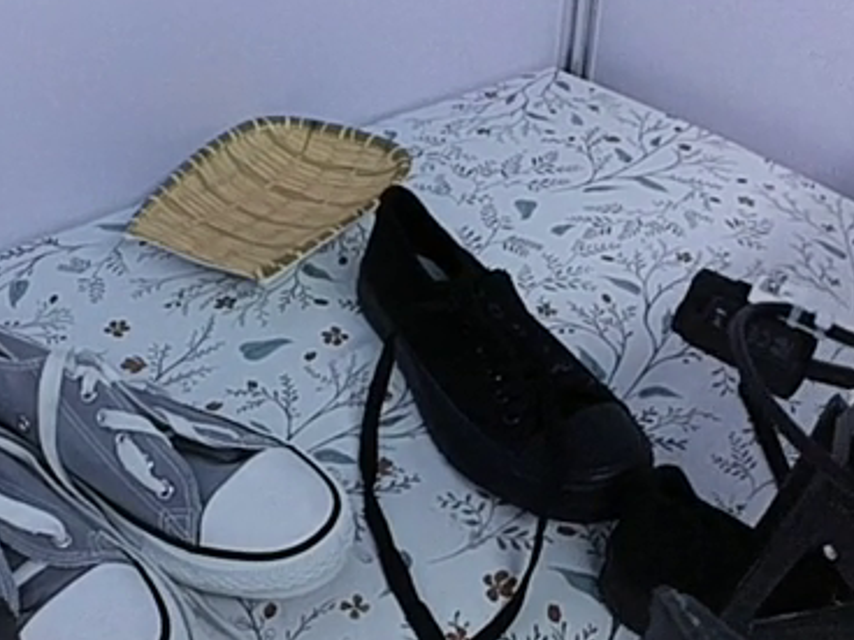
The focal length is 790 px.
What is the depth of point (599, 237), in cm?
58.6
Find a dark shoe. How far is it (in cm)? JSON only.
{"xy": [490, 376], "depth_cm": 40.9}
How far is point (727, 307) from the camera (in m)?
0.242
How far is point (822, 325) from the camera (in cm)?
23.2
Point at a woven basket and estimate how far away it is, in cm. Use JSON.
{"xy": [274, 188], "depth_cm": 63.5}
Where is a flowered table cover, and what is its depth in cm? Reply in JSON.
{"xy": [583, 191], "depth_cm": 64.4}
